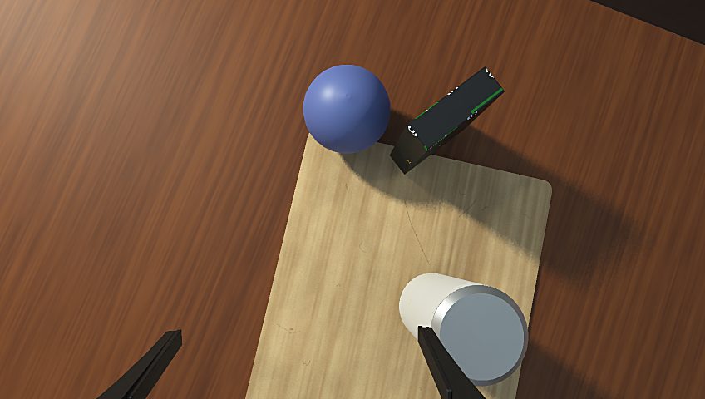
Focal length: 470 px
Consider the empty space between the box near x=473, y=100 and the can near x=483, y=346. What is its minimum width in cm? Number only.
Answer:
8.2
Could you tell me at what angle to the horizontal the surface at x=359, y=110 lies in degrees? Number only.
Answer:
23
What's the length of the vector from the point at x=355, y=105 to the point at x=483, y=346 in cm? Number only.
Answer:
17.7
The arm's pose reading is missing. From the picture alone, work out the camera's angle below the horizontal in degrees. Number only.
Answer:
84
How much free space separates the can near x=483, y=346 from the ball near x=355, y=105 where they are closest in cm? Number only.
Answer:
10.7
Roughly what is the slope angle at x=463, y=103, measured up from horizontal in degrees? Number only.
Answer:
0
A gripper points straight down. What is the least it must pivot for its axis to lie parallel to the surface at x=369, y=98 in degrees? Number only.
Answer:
62
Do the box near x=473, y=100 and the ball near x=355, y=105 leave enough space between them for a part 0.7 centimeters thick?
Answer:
Yes
